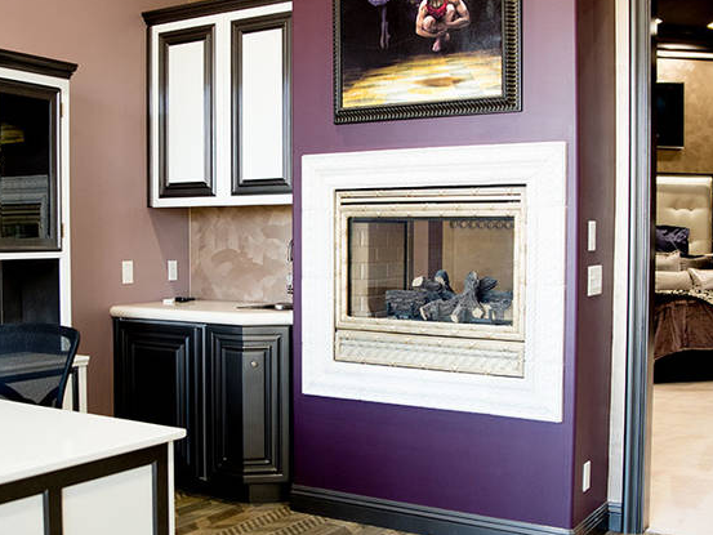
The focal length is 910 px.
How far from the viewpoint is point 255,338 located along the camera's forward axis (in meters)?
3.87

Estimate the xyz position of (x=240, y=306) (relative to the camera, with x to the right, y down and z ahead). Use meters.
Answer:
(-0.57, 0.19, 4.40)

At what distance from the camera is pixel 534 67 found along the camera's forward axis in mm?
3287

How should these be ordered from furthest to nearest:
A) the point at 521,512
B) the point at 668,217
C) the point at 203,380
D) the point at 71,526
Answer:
the point at 668,217 > the point at 203,380 > the point at 521,512 > the point at 71,526

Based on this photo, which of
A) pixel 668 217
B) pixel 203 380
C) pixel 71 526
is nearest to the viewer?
pixel 71 526

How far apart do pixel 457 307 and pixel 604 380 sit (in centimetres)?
68

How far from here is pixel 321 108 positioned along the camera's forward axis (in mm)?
3699

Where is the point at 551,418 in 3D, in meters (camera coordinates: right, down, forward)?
(0.69, 0.54, 3.26)

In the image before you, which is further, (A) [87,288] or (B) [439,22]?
(A) [87,288]

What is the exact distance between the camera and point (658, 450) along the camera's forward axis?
16.7ft

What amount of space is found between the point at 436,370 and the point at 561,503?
0.65 metres

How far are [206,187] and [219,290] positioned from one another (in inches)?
25.6

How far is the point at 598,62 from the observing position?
11.4ft

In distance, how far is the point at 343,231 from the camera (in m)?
3.63

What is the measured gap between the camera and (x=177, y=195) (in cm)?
447

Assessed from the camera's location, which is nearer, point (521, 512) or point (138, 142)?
point (521, 512)

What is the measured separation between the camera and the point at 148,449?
213 centimetres

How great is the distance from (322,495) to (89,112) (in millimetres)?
2115

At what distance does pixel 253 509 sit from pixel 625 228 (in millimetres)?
1922

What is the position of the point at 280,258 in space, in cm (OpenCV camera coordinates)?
(-38, -4, 454)

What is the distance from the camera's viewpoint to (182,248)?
15.9 feet

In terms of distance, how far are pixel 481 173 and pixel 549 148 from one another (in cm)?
26
